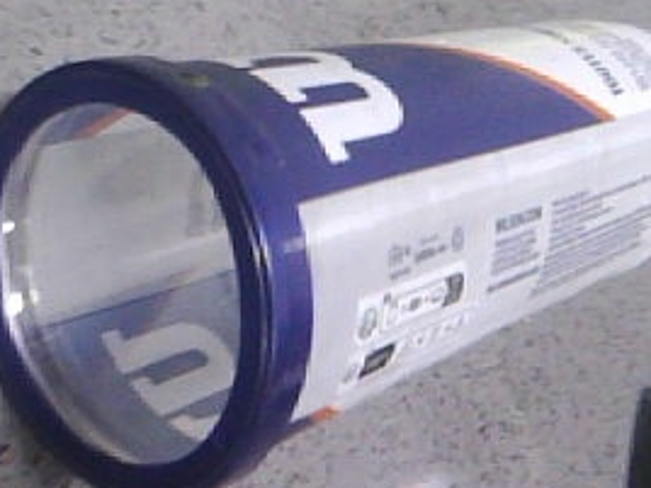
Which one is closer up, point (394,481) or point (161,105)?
point (161,105)
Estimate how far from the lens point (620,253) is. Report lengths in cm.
approximately 29.6 cm
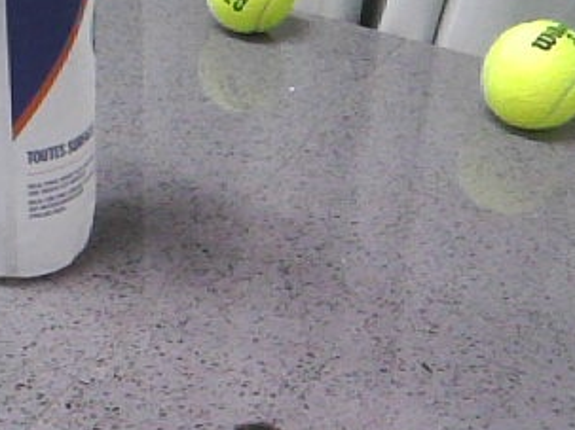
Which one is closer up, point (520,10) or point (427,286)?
point (427,286)
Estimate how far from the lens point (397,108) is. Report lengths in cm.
approximately 61.3 cm
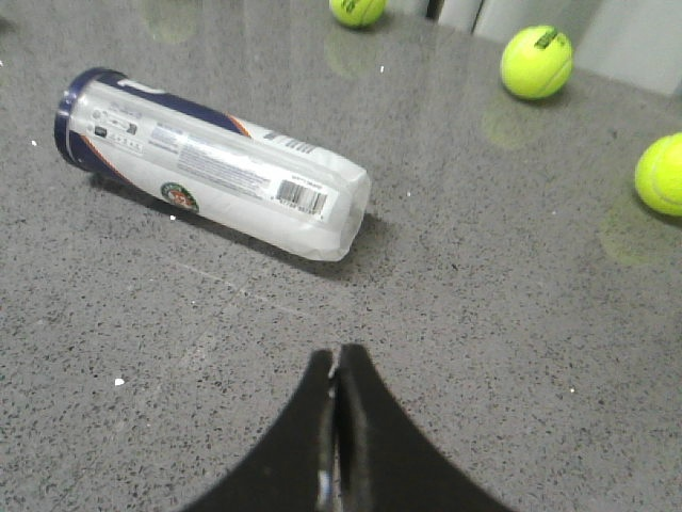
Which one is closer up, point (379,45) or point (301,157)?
point (301,157)
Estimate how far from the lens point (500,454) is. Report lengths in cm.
approximately 29.8 cm
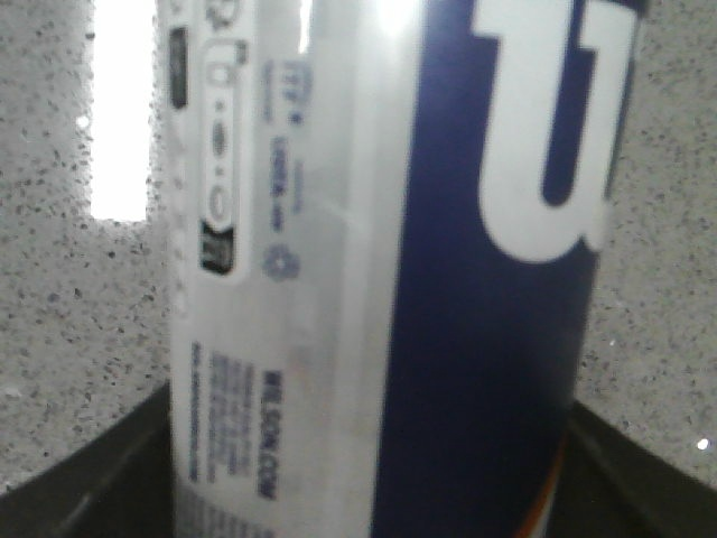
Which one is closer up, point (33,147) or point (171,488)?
point (171,488)
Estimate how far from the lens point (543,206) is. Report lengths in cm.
approximately 6.3 cm
